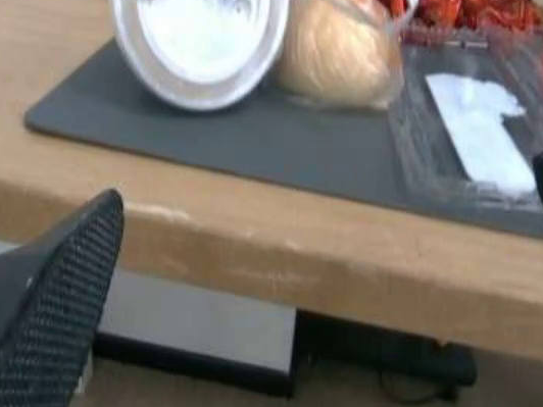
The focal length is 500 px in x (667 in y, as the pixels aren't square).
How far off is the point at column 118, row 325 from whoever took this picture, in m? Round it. 1.08 m
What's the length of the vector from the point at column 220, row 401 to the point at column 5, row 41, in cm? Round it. 86 cm
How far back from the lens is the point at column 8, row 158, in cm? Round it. 20 cm
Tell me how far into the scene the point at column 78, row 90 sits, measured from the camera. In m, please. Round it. 0.25 m
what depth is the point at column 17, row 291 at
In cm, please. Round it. 8 cm
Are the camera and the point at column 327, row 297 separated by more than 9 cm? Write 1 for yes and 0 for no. 1
